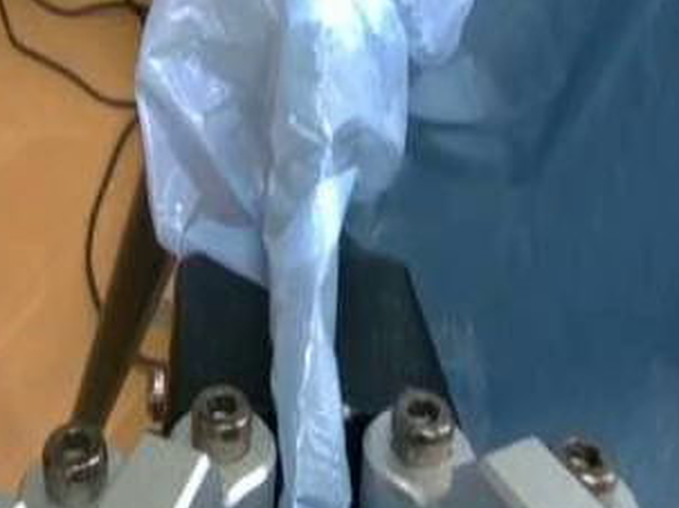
Q: Which one's further back, the spot at pixel [113, 369] or the spot at pixel [57, 133]?
A: The spot at pixel [57, 133].
Q: Check whether the distance from the camera to the spot at pixel [614, 70] is below 30cm. (yes/no)
A: Yes.
Q: Distance, the spot at pixel [37, 156] to the spot at pixel [113, 369]?
A: 41.6cm.
Q: What is the distance between the camera and the spot at pixel [37, 156]?
A: 87.5cm.
Q: If you measured from the camera, would the spot at pixel [43, 138] or the spot at pixel [52, 360] be closer?
A: The spot at pixel [52, 360].
